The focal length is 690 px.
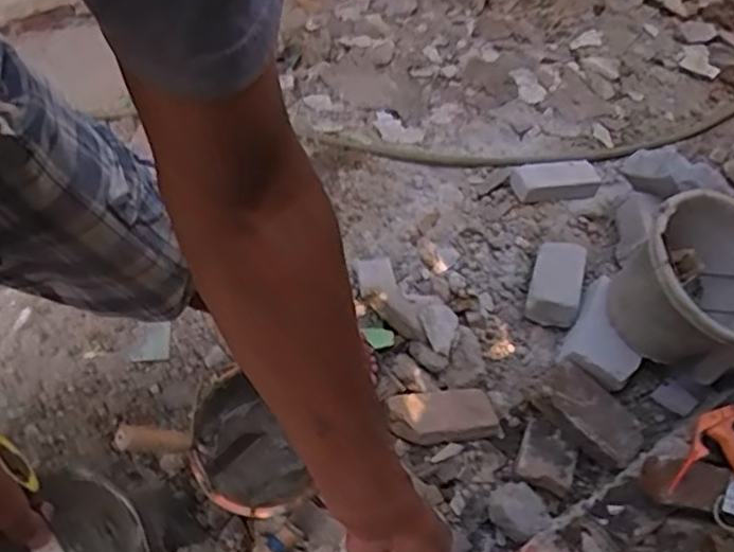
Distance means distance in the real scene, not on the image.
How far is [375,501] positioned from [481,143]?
1.26 meters

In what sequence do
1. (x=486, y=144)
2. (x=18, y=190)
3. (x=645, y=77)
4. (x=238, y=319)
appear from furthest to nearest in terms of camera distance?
(x=645, y=77), (x=486, y=144), (x=18, y=190), (x=238, y=319)

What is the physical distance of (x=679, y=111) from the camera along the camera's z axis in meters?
1.71

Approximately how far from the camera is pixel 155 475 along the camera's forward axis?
1.17m

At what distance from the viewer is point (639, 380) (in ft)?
4.41

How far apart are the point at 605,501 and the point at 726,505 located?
190 mm

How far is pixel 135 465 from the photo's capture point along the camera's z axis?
1.19 meters

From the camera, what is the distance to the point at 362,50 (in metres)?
1.80

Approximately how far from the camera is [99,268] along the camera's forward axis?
80.3 centimetres

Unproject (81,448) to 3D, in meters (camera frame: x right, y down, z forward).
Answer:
(-0.506, 0.306, 1.201)

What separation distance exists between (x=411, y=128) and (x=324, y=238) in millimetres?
1281

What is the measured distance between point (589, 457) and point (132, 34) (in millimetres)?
1136

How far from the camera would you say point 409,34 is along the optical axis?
73.84 inches

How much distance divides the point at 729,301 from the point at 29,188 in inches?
47.03

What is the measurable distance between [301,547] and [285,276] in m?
0.83

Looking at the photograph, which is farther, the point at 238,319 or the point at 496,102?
the point at 496,102

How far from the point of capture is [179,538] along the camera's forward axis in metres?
1.12

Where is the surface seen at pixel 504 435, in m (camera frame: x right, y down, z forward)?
(0.258, 0.301, 1.279)

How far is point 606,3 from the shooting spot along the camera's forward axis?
199.9cm

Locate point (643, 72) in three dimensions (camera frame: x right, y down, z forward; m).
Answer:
(0.721, -0.527, 1.845)

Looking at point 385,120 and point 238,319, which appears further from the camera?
point 385,120

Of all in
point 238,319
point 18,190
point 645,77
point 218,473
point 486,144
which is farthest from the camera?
point 645,77

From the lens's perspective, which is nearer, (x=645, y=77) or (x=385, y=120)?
(x=385, y=120)
